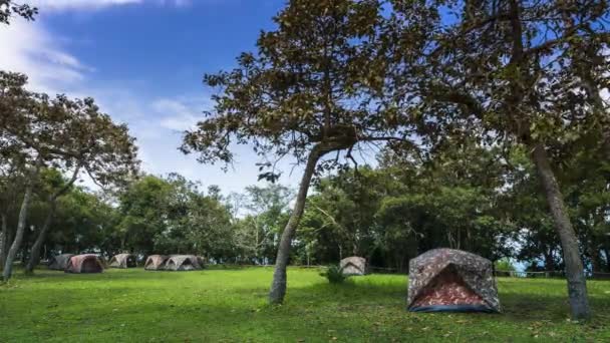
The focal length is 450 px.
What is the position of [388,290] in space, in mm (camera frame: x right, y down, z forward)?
(2800, 3973, 15141)

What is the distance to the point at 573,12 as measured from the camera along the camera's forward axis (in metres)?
9.23

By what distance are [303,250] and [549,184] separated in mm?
39438

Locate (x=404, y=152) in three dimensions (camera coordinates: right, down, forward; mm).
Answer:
(3087, -574, 14008)

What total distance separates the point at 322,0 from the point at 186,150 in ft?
20.1

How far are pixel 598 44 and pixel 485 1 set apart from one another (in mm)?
3167

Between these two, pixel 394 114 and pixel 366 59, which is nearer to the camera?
pixel 394 114

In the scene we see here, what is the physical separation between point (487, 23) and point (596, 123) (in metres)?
4.27

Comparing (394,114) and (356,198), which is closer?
(394,114)

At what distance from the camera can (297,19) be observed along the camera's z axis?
10.6m

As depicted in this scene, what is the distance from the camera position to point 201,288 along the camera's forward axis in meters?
17.0

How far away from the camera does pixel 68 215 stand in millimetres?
38906

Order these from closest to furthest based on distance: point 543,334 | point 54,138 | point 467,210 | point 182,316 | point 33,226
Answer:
1. point 543,334
2. point 182,316
3. point 54,138
4. point 467,210
5. point 33,226

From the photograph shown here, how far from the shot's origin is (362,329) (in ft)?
25.6

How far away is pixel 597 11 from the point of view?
8969 millimetres

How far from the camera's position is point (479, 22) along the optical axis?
32.5ft

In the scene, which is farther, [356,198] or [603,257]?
[603,257]

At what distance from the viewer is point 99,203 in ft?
154

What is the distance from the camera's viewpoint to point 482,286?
32.5ft

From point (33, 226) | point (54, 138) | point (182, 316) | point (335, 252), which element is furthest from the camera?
point (335, 252)

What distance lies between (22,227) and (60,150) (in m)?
4.72

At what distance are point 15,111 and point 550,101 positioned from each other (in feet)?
51.1

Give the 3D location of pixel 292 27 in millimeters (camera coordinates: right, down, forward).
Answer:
(-301, -3454, 10867)
